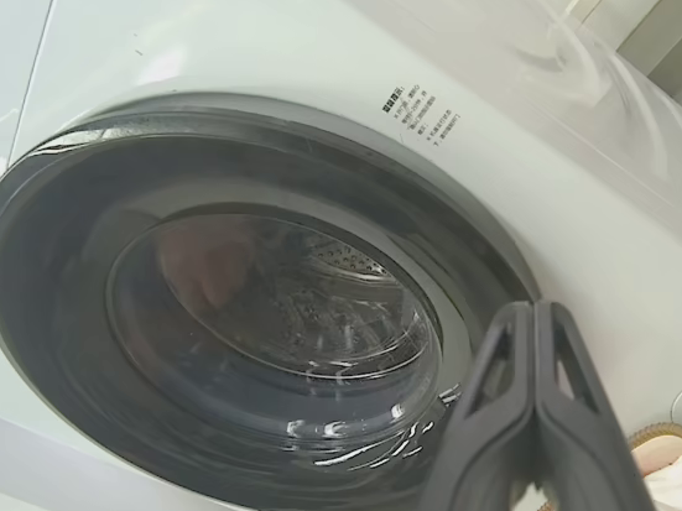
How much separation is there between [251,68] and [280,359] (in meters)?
0.325

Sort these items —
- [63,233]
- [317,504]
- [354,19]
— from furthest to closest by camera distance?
[317,504] > [63,233] > [354,19]

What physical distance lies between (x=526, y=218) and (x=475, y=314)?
0.081 meters

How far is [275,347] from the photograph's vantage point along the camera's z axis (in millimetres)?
646

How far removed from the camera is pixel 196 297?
631 mm

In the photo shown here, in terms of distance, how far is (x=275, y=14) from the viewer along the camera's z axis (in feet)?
1.302

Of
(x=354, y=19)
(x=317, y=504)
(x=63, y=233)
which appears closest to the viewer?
(x=354, y=19)

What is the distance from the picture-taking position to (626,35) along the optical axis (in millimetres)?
1199

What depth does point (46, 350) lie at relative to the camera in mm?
576

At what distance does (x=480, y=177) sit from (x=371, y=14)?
12.5 cm

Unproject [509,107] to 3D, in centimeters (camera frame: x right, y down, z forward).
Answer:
(11.2, -10.2, 40.5)

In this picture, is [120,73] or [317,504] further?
[317,504]

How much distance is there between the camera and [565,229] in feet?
1.396

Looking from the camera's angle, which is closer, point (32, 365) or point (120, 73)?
point (120, 73)

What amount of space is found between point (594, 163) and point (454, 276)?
0.132 m

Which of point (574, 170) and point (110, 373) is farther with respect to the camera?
point (110, 373)

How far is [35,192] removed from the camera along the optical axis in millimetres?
475

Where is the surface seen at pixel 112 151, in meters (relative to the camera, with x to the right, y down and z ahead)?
(-0.141, -0.066, 0.441)

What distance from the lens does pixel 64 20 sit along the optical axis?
43.5cm

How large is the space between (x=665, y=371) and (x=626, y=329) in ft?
0.212

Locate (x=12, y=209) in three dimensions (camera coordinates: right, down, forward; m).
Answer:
(-0.216, -0.030, 0.486)

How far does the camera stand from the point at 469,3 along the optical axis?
1.693ft

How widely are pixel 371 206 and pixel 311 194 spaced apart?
4.5 cm
